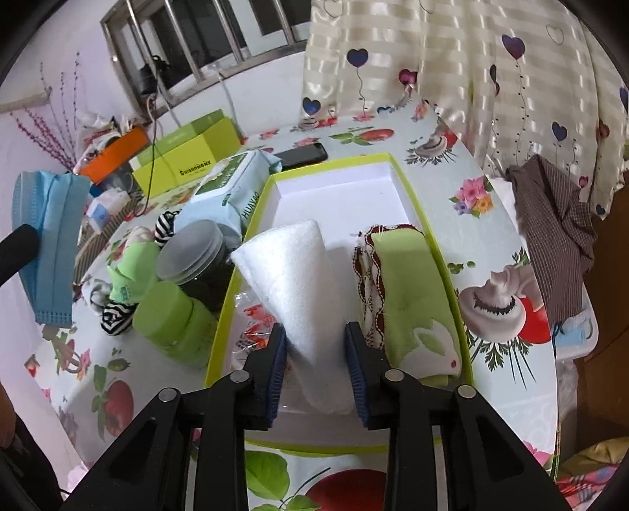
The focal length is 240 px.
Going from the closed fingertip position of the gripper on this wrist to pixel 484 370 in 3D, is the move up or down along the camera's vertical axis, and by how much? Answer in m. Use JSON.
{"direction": "down", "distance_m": 0.031}

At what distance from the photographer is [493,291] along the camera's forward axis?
0.483 feet

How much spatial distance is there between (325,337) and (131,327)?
263 millimetres

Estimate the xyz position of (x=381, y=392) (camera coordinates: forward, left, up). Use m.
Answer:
(0.072, -0.023, -0.042)

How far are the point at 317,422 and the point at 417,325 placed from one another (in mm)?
84

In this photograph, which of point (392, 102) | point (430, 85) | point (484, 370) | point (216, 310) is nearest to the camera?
point (484, 370)

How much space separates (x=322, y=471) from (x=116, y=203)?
30.65 inches

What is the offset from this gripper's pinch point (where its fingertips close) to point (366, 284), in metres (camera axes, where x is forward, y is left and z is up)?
(0.009, -0.029, 0.026)

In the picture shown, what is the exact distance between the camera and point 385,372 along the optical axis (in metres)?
0.079

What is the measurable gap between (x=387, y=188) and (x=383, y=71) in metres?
0.337

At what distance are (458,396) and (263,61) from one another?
0.665 meters

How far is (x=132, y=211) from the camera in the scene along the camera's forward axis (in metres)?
0.520

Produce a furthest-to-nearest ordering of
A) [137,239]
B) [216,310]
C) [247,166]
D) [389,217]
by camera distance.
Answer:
[137,239] → [247,166] → [389,217] → [216,310]

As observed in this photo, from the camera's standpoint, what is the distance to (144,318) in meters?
0.145

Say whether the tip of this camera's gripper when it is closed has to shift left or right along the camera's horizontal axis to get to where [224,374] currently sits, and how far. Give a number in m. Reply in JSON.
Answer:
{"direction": "left", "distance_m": 0.062}

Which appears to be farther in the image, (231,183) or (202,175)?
(202,175)

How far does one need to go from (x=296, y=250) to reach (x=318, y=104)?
0.511 m

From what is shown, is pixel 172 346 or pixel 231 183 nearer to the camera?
pixel 172 346

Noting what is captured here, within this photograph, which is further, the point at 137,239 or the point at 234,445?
the point at 137,239

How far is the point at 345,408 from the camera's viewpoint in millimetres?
110

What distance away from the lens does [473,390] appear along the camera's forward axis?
62 mm

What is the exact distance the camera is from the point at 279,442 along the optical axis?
0.104 m

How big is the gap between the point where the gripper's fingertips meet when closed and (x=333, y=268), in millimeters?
85

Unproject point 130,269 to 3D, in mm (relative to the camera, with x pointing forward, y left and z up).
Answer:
(242, 232, -3)

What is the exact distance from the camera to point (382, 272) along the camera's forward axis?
13.9 cm

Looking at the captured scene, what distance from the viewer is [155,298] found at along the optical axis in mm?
155

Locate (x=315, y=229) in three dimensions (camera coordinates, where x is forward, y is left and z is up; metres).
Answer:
(0.117, -0.001, 0.018)
